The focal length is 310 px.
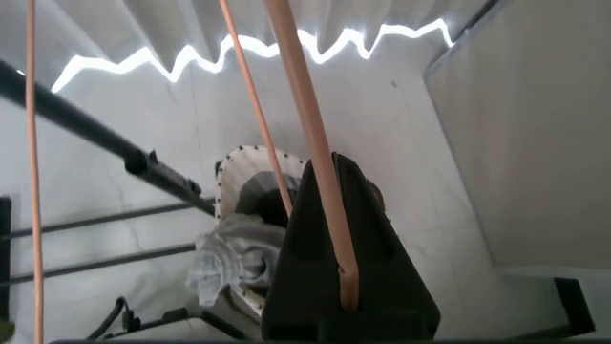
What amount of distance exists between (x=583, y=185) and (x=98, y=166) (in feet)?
4.884

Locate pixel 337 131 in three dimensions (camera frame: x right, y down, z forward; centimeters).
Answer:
(13.1, -15.9, 119.0)

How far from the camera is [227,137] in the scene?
44.94 inches

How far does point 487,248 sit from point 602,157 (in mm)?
511

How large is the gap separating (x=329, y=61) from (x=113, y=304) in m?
1.170

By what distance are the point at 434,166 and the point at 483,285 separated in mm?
468

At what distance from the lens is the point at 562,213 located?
0.863 metres

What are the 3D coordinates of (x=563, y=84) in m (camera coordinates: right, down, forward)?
(0.690, -0.233, 0.804)

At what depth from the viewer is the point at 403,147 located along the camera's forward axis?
120.1 cm

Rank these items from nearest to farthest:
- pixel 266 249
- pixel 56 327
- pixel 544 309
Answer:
pixel 266 249, pixel 56 327, pixel 544 309

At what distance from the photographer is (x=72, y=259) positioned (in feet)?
3.293

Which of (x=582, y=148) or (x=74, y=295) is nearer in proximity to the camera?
(x=582, y=148)

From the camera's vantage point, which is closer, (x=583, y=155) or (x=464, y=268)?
(x=583, y=155)

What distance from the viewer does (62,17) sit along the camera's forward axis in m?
0.897

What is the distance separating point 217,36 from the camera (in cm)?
107.7

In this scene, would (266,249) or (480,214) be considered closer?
(266,249)

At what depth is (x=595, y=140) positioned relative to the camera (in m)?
0.759

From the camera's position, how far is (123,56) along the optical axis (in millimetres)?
1119

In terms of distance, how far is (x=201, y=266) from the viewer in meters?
0.556

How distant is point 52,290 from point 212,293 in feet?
2.516

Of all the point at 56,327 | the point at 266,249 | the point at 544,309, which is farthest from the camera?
the point at 544,309

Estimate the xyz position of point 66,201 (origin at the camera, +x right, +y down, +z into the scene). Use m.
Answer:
(-0.812, 0.097, 1.042)

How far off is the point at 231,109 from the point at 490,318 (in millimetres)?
1224
